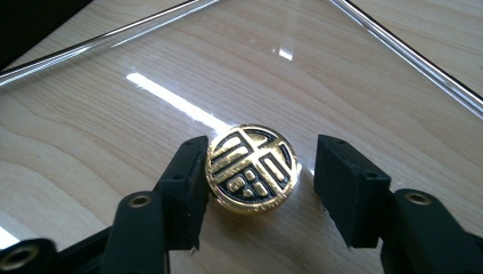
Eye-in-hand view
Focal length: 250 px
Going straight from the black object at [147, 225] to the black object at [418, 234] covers 7 centimeters.
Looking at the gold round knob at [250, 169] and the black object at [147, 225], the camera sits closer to the black object.
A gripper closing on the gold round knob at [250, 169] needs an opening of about 4 centimeters.
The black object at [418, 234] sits 6 centimeters from the camera.
